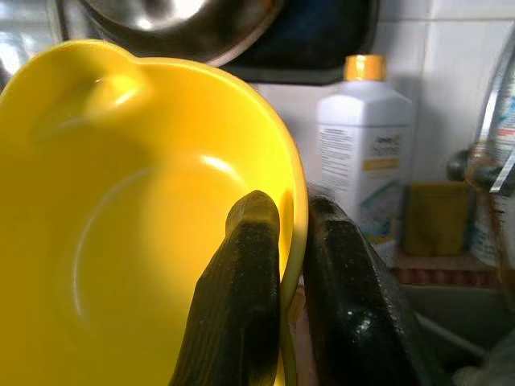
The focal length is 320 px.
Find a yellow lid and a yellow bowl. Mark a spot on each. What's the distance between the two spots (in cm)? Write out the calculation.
Yellow lid: at (362, 67), depth ≈ 31.0 cm
Yellow bowl: at (129, 153), depth ≈ 14.9 cm
Difference across the image ≈ 18.9 cm
Depth difference = 31.0 - 14.9 = 16.1 cm
Distance = √(difference across the image² + depth difference²) = √(18.9² + 16.1²) = 24.8 cm
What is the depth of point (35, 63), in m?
0.123
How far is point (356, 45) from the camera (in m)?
0.331
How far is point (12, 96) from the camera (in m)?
0.126
